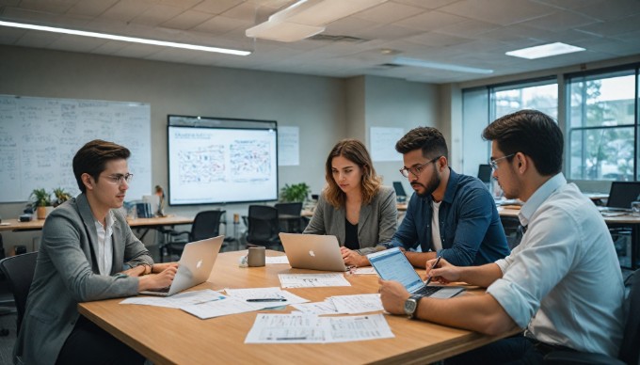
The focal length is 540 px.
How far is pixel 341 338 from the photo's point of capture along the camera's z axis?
5.16 ft

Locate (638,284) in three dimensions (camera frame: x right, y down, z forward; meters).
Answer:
(1.00, 0.32, 1.69)

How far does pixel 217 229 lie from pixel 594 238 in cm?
534

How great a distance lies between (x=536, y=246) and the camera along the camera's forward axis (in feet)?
5.29

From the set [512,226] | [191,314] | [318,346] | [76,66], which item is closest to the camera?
[318,346]

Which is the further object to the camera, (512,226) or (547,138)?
(512,226)

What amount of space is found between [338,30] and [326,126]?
3432 millimetres

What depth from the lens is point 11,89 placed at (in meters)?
6.49

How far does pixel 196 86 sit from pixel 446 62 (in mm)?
3672

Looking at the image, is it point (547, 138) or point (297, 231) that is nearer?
point (547, 138)

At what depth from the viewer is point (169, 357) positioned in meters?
1.47

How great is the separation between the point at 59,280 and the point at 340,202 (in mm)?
1601

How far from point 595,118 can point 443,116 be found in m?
2.67

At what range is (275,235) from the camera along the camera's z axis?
658cm

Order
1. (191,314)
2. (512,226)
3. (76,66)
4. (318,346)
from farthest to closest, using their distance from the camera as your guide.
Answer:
1. (76,66)
2. (512,226)
3. (191,314)
4. (318,346)

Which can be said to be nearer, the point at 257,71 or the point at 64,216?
the point at 64,216

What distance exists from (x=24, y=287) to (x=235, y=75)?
6.21m

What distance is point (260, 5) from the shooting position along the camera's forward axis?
16.0 feet

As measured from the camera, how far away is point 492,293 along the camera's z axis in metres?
1.59

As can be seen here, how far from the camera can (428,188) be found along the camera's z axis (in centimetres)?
268

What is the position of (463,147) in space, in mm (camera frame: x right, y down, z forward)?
(2676, -658, 10070)

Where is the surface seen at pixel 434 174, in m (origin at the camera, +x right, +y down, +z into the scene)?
(0.57, -0.04, 2.67)

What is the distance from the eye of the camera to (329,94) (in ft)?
30.4
